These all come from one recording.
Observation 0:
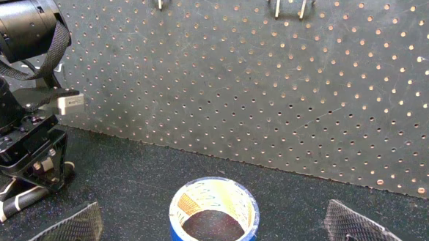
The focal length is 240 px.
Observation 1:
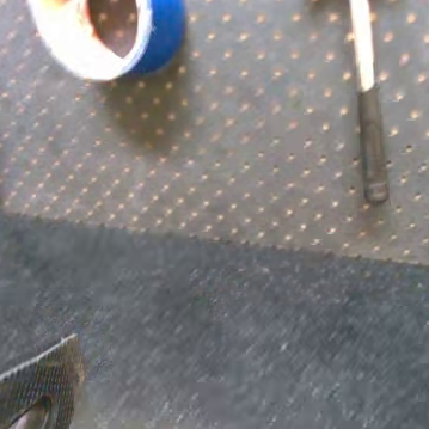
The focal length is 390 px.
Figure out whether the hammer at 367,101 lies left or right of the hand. right
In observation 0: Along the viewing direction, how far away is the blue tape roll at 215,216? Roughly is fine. 29 cm
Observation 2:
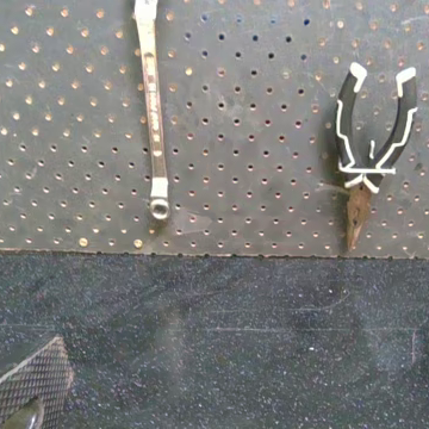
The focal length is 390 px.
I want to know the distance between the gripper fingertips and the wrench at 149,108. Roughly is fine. 25 cm
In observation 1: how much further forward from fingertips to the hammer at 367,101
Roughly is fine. 22 cm
